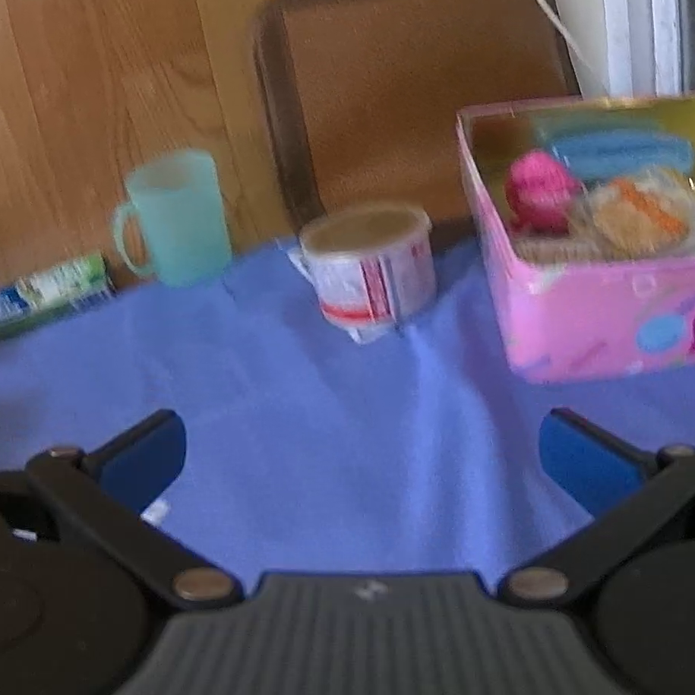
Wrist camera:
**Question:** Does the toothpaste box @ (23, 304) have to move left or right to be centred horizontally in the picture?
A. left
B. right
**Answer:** B. right

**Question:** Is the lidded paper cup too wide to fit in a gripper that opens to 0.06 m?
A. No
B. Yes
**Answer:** B. Yes

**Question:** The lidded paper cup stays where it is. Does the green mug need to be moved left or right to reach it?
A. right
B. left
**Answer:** A. right

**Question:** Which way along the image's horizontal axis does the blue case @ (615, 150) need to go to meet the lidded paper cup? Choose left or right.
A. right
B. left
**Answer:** B. left

